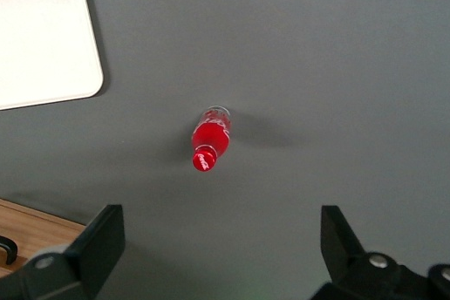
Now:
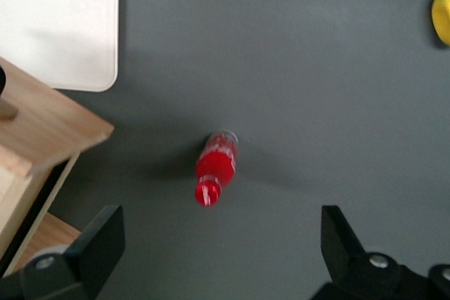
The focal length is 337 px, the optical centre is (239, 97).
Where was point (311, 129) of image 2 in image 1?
[295, 86]
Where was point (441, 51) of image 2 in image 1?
out of view
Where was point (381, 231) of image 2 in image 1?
[382, 168]
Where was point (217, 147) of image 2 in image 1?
[208, 120]
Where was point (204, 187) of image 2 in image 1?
[200, 155]
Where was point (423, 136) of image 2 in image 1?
[401, 69]
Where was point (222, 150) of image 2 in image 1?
[213, 121]
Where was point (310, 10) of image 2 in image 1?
out of view
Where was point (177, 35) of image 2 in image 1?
[150, 26]
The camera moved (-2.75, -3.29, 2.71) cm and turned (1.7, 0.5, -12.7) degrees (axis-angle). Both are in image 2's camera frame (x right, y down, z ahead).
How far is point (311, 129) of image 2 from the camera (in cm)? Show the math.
In image 1: (295, 86)
Lens distortion: small
Corrected for the turn = (295, 86) rotated by (-1.7, -0.5, 12.7) degrees = (292, 108)
Disparity in y = 108 - 129 = -21 px
Pixels from centre = 108 - 97 = 11 px
Depth = (focal length × move down - pixels from centre × move ahead) / disparity = (337 × (-3.29) - 11 × 2.71) / (-21) = (-1108.73 - 29.81) / (-21) = -1138.54 / (-21) = 54.2 cm
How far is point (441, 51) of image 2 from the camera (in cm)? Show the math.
In image 1: out of view, so can't triangulate
Depth ≈ 52.5 cm
